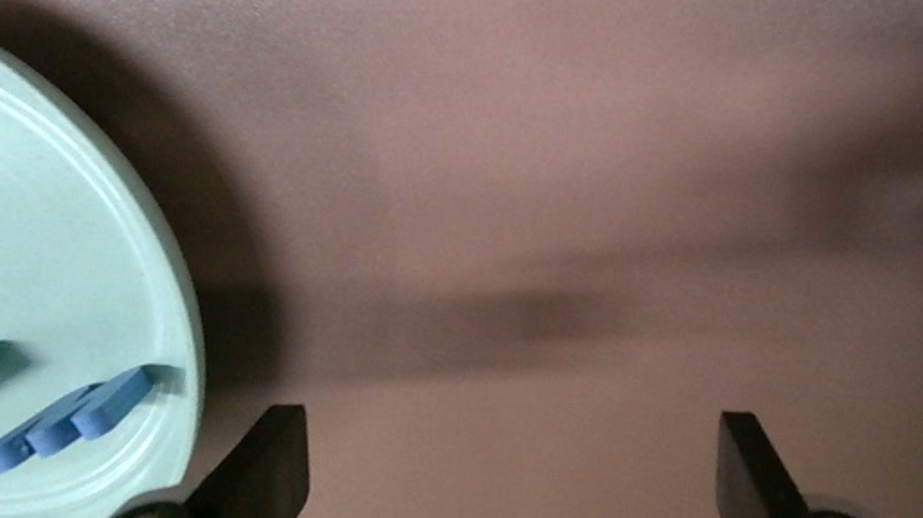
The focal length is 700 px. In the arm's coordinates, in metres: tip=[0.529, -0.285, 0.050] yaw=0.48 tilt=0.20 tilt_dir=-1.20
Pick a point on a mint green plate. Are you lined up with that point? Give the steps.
Mint green plate: at (81, 277)
Where the gripper would land: (528, 328)
Error right in the picture ≈ -0.138 m
Error up in the picture ≈ 0.020 m
Picture right, in the arm's axes = (cos(yaw), sin(yaw)) = (cos(0.48), sin(0.48)) = (0.887, 0.462)
Picture up, in the arm's axes = (-sin(yaw), cos(yaw)) = (-0.462, 0.887)
Move = error right × picture right + error up × picture up = -0.138 × (0.887, 0.462) + 0.020 × (-0.462, 0.887) = (-0.132, -0.046) m
Target = tip + move = (0.529, -0.285) + (-0.132, -0.046) = (0.397, -0.331) m
Length of the move = √((-0.132)² + (-0.046)²) = 0.140 m
Lined up (within 0.02 m)? 0.140 ≥ 0.02, so no
